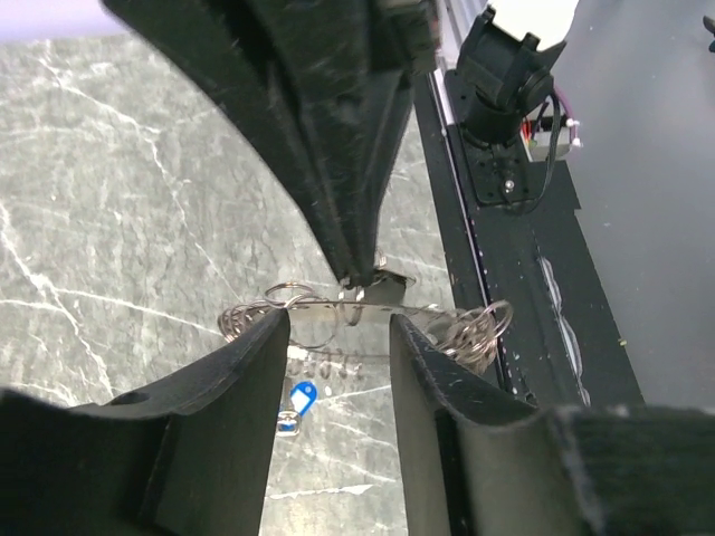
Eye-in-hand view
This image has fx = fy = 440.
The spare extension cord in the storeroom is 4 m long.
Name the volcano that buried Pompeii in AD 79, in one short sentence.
Mount Vesuvius buried Pompeii.
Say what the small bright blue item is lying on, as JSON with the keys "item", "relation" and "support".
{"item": "small bright blue item", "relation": "on", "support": "grey marbled surface"}
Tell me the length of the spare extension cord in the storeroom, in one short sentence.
The spare extension cord is 4 m long.
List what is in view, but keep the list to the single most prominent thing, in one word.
Gripper
Distance, the point @ column 301, row 396 to point column 511, row 152?
around 353 mm
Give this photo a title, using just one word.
Robotics
